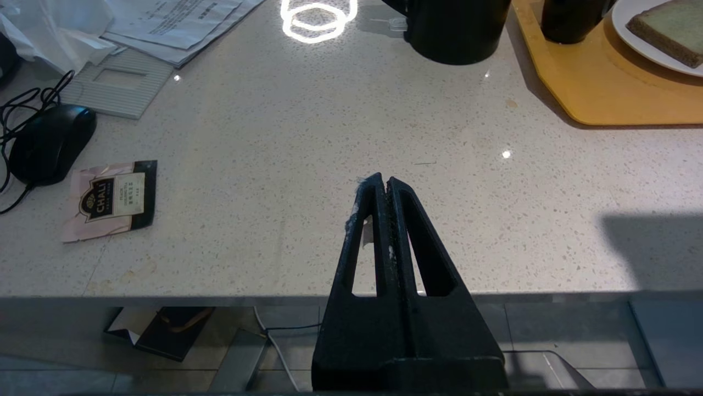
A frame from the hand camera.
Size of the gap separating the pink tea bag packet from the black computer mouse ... 0.9 cm
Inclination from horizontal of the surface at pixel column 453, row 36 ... 84°
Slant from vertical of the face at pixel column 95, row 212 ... 80°
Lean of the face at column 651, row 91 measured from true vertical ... 90°
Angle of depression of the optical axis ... 58°
